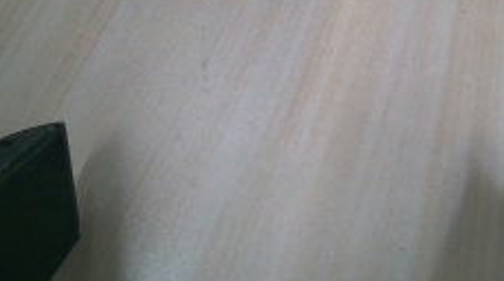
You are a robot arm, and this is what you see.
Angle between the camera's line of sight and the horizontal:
67 degrees
